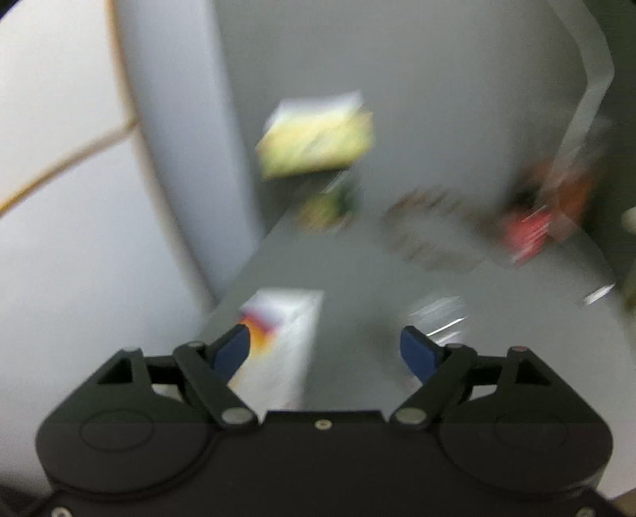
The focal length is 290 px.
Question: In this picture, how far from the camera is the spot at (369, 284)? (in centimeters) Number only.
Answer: 32.7

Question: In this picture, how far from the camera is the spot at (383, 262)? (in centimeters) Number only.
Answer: 35.7

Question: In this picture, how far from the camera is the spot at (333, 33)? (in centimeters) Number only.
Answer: 30.0

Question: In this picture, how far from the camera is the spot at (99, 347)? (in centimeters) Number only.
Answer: 25.0

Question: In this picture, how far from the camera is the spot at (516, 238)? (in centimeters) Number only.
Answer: 29.1

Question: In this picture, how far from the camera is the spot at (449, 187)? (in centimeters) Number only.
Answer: 38.7

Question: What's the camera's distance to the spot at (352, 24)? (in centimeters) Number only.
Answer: 28.8

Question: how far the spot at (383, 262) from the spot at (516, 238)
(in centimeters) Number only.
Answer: 16.6

